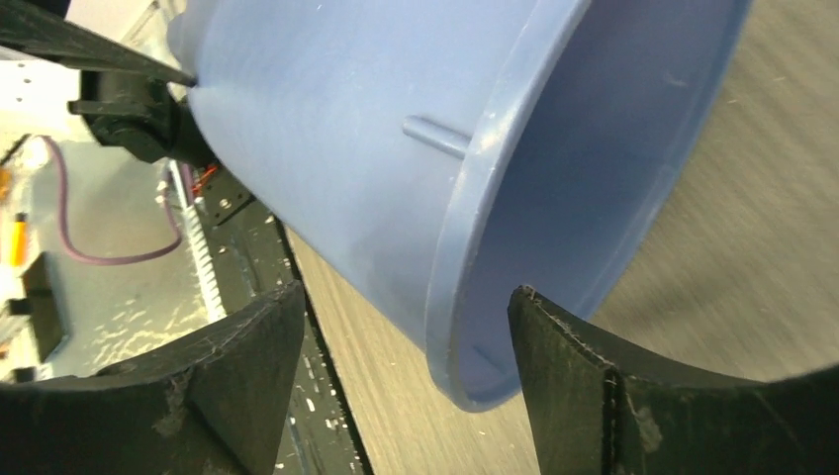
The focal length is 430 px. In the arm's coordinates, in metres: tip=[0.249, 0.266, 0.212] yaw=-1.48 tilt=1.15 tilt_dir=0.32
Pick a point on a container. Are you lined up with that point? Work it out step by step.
Container: pixel (458, 134)
Going straight down, the gripper lands at: (405, 294)
Gap right in the picture ≈ 0.033 m
Gap up in the picture ≈ 0.039 m
Picture right, in the arm's axes = (cos(yaw), sin(yaw)) = (cos(-1.48), sin(-1.48)) = (0.091, -0.996)
Picture up, in the arm's axes = (-sin(yaw), cos(yaw)) = (0.996, 0.091)
Move = gap right × picture right + gap up × picture up = 0.033 × (0.091, -0.996) + 0.039 × (0.996, 0.091) = (0.042, -0.029) m
New position = tip + move = (0.249, 0.266) + (0.042, -0.029) = (0.291, 0.237) m
Distance to move = √(0.042² + (-0.029)²) = 0.051 m
Lined up (within 0.02 m)? 0.051 ≥ 0.02, so no
